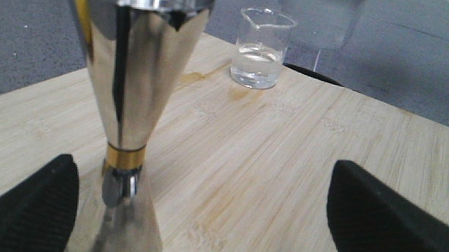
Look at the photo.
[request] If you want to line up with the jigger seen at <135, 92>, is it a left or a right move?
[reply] It's left for the jigger seen at <135, 92>.
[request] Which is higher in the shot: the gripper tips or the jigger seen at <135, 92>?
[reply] In the shot, the jigger seen at <135, 92> appears higher than the gripper tips.
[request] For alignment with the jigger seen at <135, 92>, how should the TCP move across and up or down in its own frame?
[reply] You'd move 0.022m to the left and 0.026m up.
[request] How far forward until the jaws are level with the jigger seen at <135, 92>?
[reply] I'd say 0.011m.
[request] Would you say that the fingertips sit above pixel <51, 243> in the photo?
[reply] Yes.
